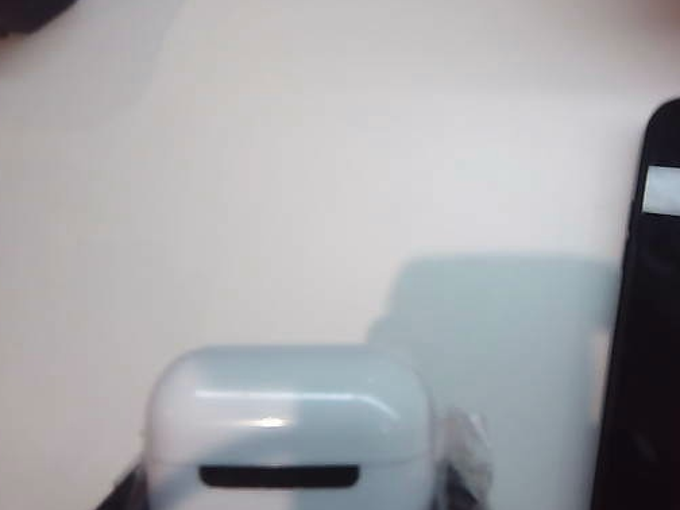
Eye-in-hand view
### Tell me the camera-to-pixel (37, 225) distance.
about 13.1 inches

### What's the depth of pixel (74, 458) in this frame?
about 11.0 inches

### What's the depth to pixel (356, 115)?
about 11.0 inches

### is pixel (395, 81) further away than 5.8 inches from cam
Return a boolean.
true

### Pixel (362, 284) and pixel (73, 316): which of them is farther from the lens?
pixel (73, 316)

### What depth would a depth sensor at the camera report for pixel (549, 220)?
about 9.2 inches

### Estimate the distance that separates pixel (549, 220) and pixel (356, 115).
about 4.0 inches

